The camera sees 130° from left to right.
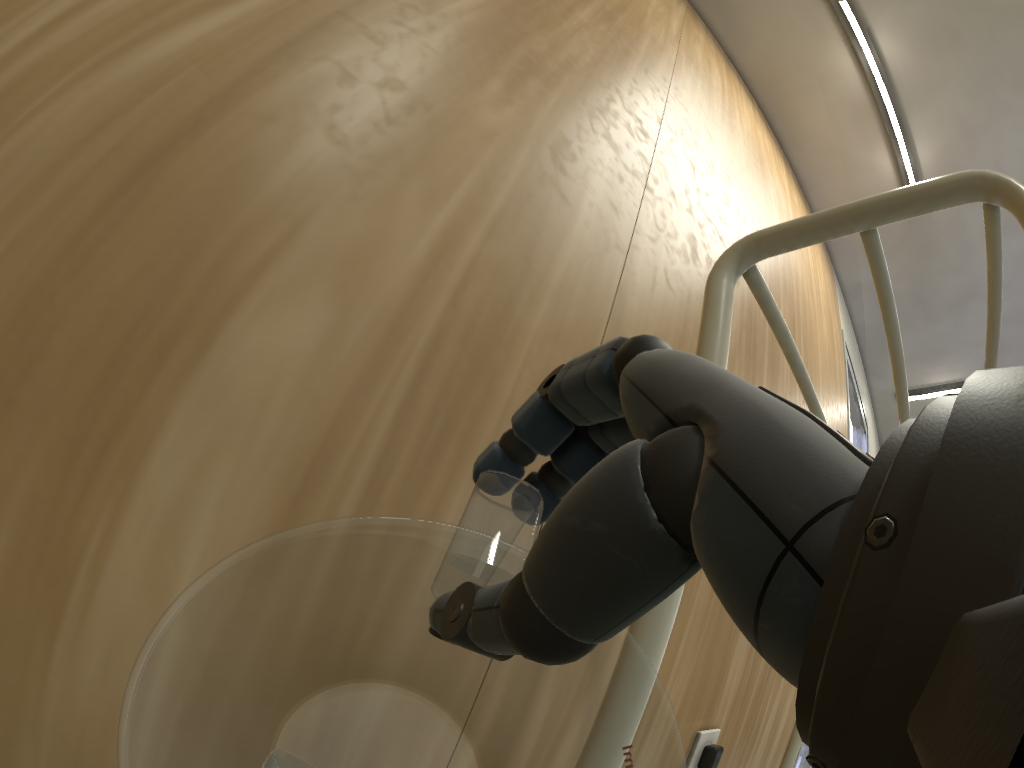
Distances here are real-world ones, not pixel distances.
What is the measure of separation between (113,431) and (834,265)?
8.722 feet

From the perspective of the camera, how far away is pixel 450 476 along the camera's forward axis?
0.950 ft

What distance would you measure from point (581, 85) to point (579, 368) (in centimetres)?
51.8

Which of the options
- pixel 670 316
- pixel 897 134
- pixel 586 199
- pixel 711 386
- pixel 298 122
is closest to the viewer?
pixel 711 386

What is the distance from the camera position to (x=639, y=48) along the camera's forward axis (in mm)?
661

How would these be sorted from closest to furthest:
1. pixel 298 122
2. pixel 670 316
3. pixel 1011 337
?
pixel 298 122, pixel 670 316, pixel 1011 337

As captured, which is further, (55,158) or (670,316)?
(670,316)

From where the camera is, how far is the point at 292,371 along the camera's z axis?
23.2 cm

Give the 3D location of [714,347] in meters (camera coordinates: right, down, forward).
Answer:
(0.138, -0.025, 0.286)

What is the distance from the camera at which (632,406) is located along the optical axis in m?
0.095

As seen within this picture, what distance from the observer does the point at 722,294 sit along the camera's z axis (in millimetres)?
309

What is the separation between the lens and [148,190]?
7.08 inches

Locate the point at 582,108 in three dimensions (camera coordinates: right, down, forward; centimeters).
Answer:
(8.5, -33.3, 47.2)

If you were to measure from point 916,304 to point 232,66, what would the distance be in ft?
9.649

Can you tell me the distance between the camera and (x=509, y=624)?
0.081 metres

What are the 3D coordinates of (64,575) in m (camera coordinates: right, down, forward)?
(-0.220, 0.094, 0.129)

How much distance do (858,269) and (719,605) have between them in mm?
2227

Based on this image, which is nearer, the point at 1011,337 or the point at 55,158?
the point at 55,158

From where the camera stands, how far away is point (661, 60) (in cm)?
72.6

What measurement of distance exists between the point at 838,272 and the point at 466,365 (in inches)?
97.26

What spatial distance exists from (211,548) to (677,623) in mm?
475

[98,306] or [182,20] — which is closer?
[98,306]

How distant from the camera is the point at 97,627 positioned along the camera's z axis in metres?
0.134
